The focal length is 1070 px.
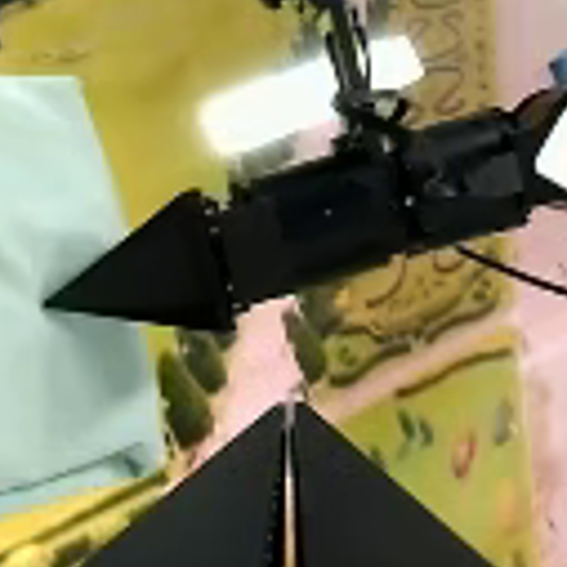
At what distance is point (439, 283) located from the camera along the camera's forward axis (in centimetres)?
73.7

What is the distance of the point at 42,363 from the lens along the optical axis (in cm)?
49.8

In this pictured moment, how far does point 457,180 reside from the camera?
46.8cm

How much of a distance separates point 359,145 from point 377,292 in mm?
227

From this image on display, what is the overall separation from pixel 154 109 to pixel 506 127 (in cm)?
21.6

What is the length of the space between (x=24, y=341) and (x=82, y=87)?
153 millimetres

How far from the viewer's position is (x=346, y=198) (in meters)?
0.470

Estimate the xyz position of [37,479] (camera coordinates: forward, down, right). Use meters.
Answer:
(0.486, 0.089, -0.111)

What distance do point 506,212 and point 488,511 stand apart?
0.298 meters

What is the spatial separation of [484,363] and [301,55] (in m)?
0.246

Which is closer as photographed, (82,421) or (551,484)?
(82,421)

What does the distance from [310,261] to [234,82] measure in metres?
0.213

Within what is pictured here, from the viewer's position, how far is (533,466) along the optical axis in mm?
752

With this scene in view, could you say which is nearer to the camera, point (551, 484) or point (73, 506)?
point (73, 506)

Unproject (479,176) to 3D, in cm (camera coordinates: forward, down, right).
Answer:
(46.9, -4.7, 8.6)

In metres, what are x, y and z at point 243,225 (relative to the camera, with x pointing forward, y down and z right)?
(0.475, -0.026, -0.018)

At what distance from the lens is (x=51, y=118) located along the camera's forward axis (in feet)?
1.812

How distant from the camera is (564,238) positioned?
2.843ft

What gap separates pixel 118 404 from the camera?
20.68 inches

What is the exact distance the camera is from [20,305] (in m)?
0.498

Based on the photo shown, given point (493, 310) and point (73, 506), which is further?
point (493, 310)
